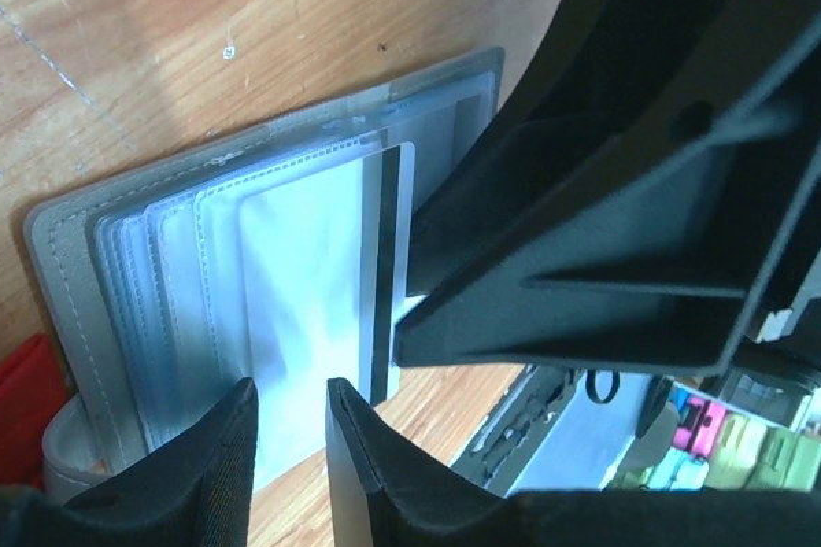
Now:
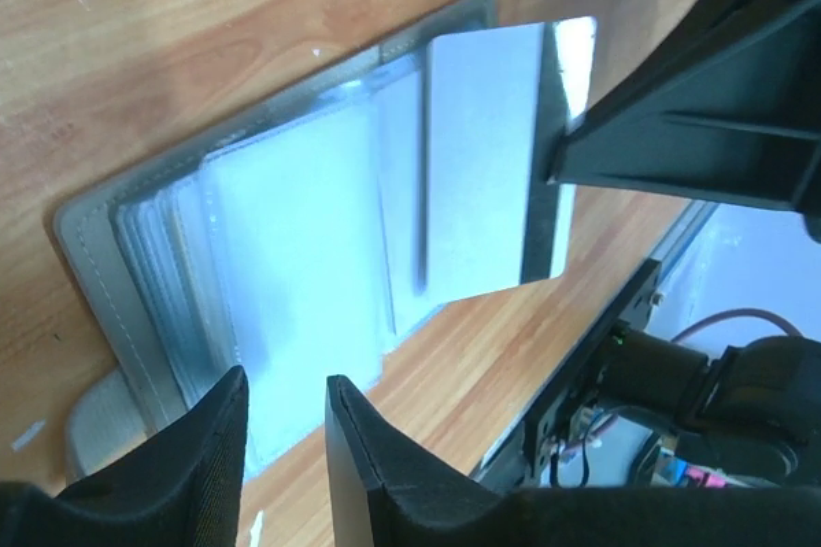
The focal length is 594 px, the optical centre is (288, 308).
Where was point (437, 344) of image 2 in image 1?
hidden
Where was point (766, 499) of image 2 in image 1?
on the gripper
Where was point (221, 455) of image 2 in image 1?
on the gripper
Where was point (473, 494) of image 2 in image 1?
on the gripper
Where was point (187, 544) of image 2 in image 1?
on the gripper
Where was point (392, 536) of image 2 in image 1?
on the gripper
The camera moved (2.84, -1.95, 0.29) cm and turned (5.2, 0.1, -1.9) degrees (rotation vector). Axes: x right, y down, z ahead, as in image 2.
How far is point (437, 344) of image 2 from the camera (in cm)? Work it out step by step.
Match in image 1: hidden, so can't triangulate
Depth by eye ~ 25.6 cm
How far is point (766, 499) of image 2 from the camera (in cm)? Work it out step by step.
Match in image 1: it moves with the camera, so can't triangulate
Depth by eye ~ 3.4 cm
